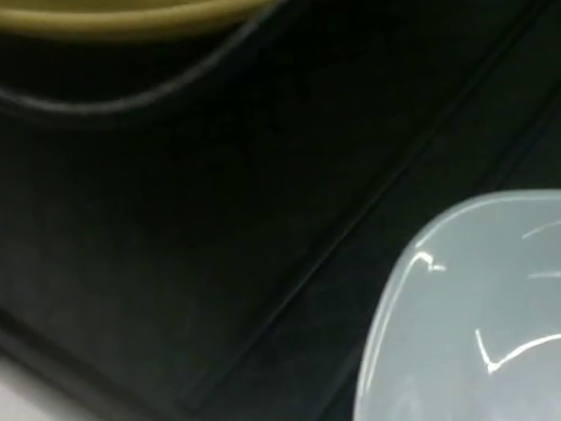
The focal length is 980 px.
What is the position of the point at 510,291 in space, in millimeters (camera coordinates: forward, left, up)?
(273, -65, -23)

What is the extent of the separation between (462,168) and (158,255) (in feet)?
0.319

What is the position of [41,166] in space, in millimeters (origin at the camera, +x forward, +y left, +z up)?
(319, 73, 14)

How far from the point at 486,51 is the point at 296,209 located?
3.37 inches

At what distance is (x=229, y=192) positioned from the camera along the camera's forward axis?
30.9 centimetres

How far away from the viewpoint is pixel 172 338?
0.290 m

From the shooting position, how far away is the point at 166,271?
300 millimetres

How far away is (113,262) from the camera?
0.303 meters

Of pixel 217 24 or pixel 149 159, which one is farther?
pixel 149 159

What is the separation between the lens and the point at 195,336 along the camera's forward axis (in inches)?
11.42

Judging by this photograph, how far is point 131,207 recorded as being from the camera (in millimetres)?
310

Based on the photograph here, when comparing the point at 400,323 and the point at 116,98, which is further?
the point at 116,98

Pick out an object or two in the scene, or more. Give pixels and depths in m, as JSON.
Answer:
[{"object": "black tray", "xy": [120, 200], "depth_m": 0.311}]

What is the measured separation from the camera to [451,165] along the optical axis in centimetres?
30.7

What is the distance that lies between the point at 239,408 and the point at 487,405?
2.71 inches

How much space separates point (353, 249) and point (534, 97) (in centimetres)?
8.0

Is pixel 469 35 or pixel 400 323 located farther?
pixel 469 35

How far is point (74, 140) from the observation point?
322 millimetres
